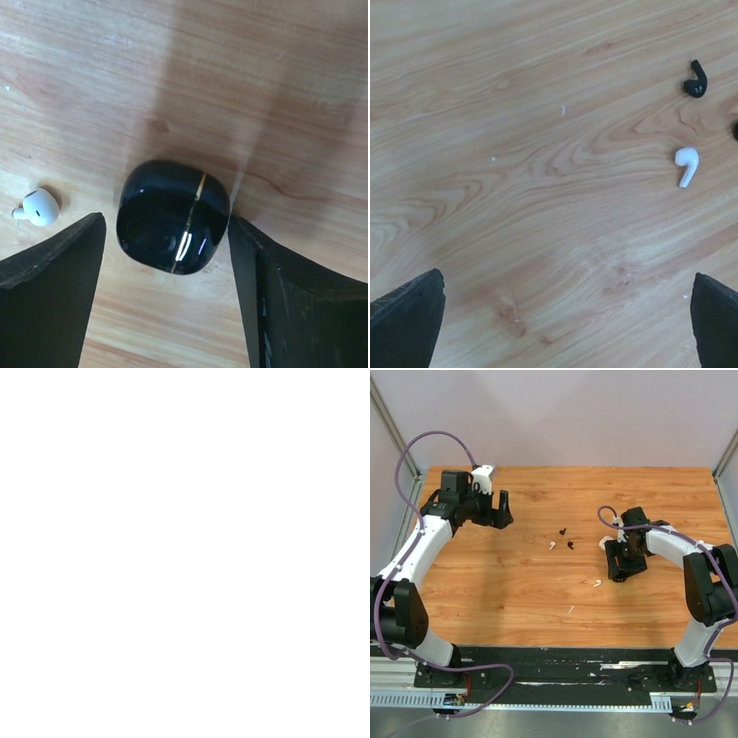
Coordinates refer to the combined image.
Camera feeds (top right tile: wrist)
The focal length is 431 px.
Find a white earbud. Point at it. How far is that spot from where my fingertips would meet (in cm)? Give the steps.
Where the fingertips would meet: pixel (566, 281), depth ≈ 14.9 cm
White earbud: pixel (688, 157), depth ≈ 33.3 cm
Ahead = object depth - fingertip depth = 33.3 - 14.9 = 18.4 cm
Right of the fingertips ≈ 9.4 cm
Down from the fingertips ≈ -7.5 cm
Total distance = sqrt(ahead^2 + right^2 + down^2) = sqrt(18.4^2 + 9.4^2 + (-7.5)^2) = 22.0 cm
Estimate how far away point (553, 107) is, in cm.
32.3
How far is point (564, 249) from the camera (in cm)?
32.4
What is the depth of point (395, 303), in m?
0.11
